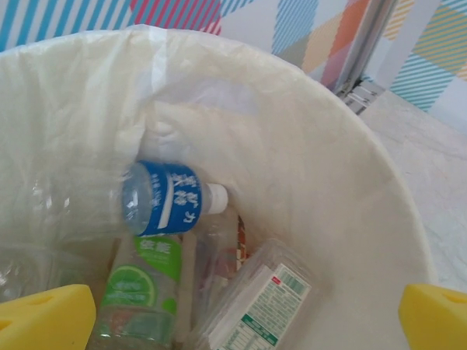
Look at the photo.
how far should the hand go to the side and up or down to be in front of the bin located at [365, 169]
(a) 0.062m to the right and 0.010m up (b) 0.062m to the left and 0.010m up
Answer: (a)
How far left/right must the TCP travel to sit in line with the green-label bottle located at [141, 286]?
(a) 0.075m to the right (b) 0.075m to the left
Answer: (b)
How far should the end effector advance along its axis to be level with the green-label bottle located at [141, 286]?
(a) 0.030m (b) 0.016m (c) 0.054m (d) 0.098m
Answer: (d)
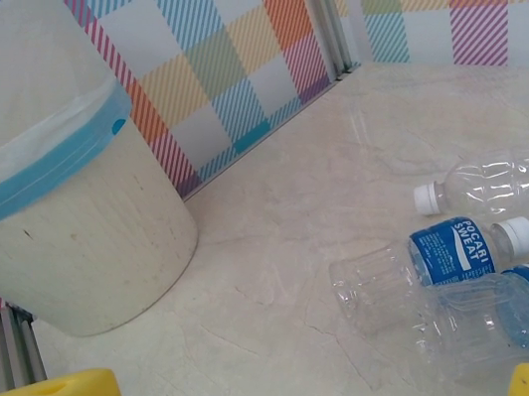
How far left/right must the TCP travel to sit in line with the bin located at [83, 249]?
(a) 0.221m to the right (b) 0.221m to the left
Answer: (b)
How far should the end effector advance along its axis to be level with the bin located at [83, 249]?
(a) 0.158m (b) 0.267m (c) 0.094m (d) 0.451m
Answer: (b)
